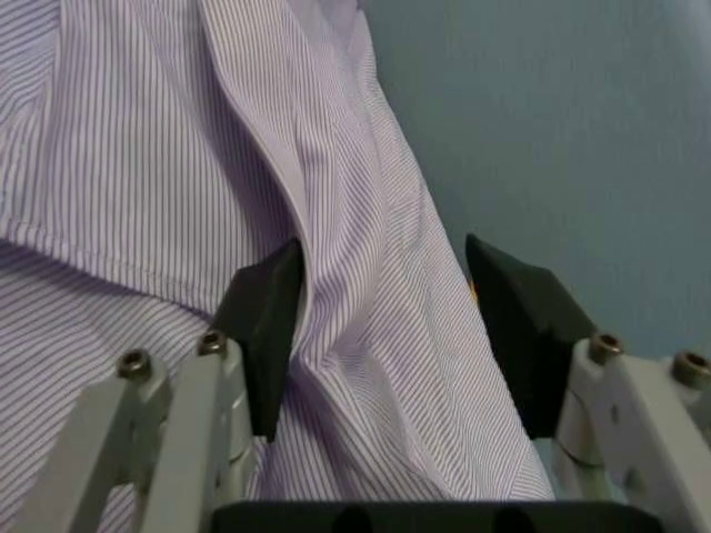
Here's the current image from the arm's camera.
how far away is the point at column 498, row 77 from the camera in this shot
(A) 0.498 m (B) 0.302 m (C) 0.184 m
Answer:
A
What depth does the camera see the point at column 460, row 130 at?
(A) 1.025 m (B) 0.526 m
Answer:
B
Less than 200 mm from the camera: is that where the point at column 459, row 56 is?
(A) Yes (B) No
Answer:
B
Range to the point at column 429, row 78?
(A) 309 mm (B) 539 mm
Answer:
B
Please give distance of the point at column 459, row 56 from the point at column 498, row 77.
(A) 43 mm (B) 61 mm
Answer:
B
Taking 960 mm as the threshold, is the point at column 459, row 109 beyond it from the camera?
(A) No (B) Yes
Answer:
A
